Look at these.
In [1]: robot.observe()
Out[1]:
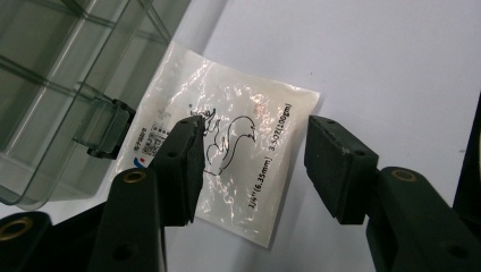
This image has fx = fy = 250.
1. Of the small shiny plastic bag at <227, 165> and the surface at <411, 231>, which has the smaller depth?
surface at <411, 231>
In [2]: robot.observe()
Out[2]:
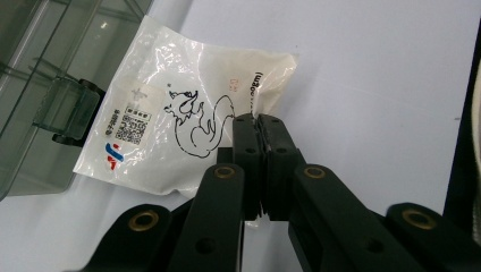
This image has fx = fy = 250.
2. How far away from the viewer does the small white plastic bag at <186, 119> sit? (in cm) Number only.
11.5
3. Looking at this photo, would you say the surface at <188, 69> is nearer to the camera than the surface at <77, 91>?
no
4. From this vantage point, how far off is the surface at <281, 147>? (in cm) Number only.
8.0
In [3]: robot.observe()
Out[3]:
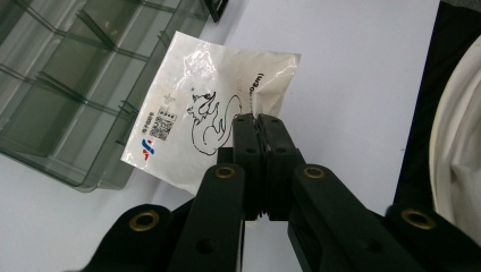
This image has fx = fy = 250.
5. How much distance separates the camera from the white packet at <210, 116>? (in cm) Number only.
10.9
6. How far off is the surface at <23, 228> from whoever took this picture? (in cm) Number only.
16.3
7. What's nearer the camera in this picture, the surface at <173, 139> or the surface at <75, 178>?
surface at <173, 139>
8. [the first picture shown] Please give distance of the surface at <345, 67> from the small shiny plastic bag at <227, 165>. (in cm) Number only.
8.0
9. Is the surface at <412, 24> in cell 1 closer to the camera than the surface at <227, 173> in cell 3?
no
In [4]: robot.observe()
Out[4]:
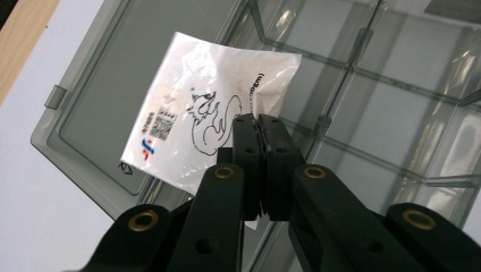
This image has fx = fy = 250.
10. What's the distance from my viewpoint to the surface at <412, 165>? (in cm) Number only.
13.6
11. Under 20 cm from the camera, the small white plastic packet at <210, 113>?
yes
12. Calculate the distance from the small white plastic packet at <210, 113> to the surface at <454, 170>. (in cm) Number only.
13.4
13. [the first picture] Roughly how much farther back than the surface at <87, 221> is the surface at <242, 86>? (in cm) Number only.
6.1
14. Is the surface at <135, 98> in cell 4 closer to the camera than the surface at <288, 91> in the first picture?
no
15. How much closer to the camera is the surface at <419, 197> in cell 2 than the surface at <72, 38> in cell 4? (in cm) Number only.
11.9
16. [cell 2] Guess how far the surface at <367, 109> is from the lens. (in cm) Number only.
11.2
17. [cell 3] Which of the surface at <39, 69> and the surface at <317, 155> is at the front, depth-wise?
surface at <317, 155>
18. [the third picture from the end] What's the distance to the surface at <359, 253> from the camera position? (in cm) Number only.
4.5
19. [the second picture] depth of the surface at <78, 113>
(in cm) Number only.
9.6
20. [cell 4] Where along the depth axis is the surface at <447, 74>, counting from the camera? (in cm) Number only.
14.1
